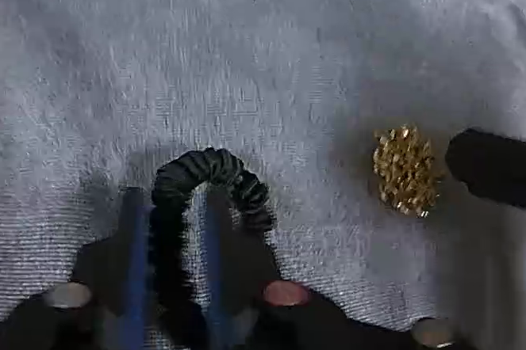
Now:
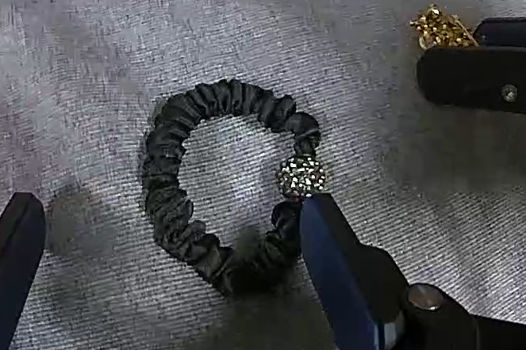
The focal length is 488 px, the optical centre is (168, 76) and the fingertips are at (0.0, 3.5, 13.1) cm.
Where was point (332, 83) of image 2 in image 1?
[292, 173]
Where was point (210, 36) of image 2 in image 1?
[196, 97]
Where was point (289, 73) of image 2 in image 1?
[258, 153]
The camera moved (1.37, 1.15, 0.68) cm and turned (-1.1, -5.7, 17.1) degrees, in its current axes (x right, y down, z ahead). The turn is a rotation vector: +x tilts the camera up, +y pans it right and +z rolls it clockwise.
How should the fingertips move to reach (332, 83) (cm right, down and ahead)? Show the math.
In image 1: (292, 173)
Lens distortion: small
Corrected for the turn = (292, 173) rotated by (1.1, 5.7, -17.1) degrees = (367, 117)
Shift in x = 367 - 332 = 35 px
Pixels from centre = 367 - 168 = 199 px
Depth = (focal length · move right - pixels from centre · move ahead) / shift = (488 · 1.37 - 199 · 0.68) / 35 = (668.56 - 135.32) / 35 = 533.24 / 35 = 15.2 cm
Right of the camera ≈ 5.3 cm
Down from the camera ≈ 0.2 cm
Offset = (right, down, depth) - fingertips = (5.3, 0.2, 15.2) - (0.0, 3.5, 13.1) = (5.3, -3.3, 2.1) cm
Between the fingers? no
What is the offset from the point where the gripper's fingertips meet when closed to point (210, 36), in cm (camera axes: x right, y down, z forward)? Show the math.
In image 1: (196, 97)
Lens distortion: small
Corrected for the turn = (196, 97) rotated by (1.1, 5.7, -17.1) degrees = (248, 71)
Shift in x = 248 - 210 = 38 px
Pixels from centre = 248 - 168 = 80 px
Depth = (focal length · move right - pixels from centre · move ahead) / shift = (488 · 1.37 - 80 · 0.68) / 38 = (668.56 - 54.4) / 38 = 614.16 / 38 = 16.2 cm
Right of the camera = (x - centre x) · depth / focal length = (210 - 168) · 16.2 / 488 = 1.4 cm
Down from the camera = (y - centre y) · depth / focal length = (36 - 76) · 16.2 / 488 = -1.3 cm
Offset = (right, down, depth) - fingertips = (1.4, -1.3, 16.2) - (0.0, 3.5, 13.1) = (1.4, -4.8, 3.1) cm
Between the fingers? no
